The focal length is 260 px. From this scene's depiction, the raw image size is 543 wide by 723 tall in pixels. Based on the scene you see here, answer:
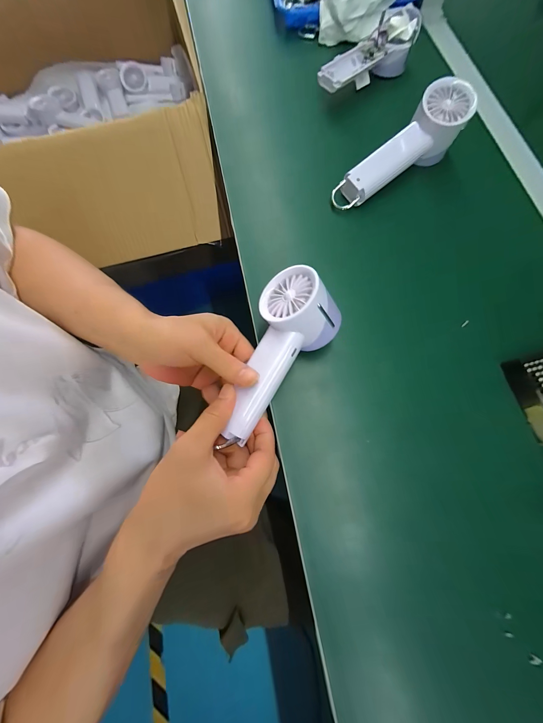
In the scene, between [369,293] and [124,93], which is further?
[124,93]

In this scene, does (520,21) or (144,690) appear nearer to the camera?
(520,21)

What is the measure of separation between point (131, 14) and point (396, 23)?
2.124 feet

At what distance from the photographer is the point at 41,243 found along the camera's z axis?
308 millimetres

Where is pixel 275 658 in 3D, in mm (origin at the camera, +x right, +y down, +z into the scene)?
(20, 1407, 1220)

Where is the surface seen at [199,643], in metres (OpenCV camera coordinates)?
(-0.404, 1.576, 1.437)

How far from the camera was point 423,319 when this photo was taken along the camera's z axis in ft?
1.774

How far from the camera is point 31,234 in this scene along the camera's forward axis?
1.017 feet

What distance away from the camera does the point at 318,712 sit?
965 millimetres

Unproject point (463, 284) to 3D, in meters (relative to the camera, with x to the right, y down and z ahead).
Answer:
(0.370, -0.149, 0.496)

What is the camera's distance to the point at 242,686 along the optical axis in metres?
1.214

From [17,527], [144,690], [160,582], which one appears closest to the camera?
[17,527]

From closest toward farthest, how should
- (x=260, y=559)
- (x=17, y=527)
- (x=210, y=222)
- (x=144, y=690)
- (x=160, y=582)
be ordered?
(x=17, y=527) < (x=160, y=582) < (x=260, y=559) < (x=210, y=222) < (x=144, y=690)

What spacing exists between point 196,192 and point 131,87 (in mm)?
456

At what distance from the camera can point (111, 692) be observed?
19.9 centimetres

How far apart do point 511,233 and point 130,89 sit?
3.098ft

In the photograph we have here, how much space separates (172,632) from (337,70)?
7.856 ft

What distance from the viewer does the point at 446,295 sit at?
0.514 m

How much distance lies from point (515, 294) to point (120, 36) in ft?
3.529

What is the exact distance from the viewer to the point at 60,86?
0.656m

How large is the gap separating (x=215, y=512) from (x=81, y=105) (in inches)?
39.23

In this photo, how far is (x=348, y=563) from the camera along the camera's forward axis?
1.358ft

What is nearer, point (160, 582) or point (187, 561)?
point (160, 582)
